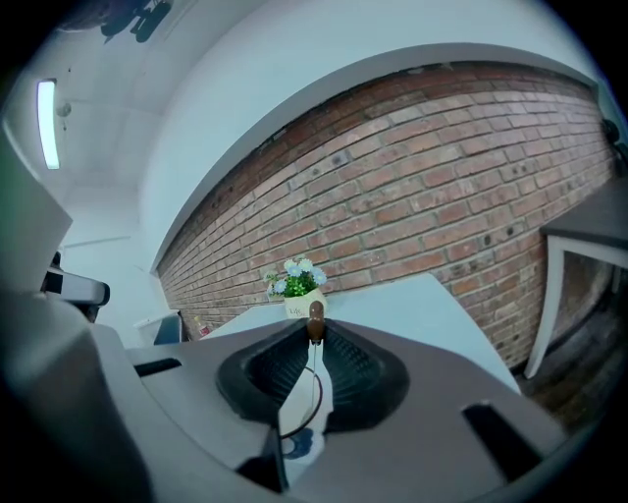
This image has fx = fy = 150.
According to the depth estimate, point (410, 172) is 36.7 centimetres from the camera.
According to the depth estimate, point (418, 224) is 38.3 centimetres from the camera.
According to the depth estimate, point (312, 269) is 37.6 centimetres from the camera.
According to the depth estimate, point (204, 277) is 91.9 centimetres from the camera.
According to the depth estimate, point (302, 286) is 37.5 centimetres from the camera.
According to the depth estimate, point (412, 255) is 40.2 centimetres from the camera.
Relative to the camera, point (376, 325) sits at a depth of 27.1 centimetres.
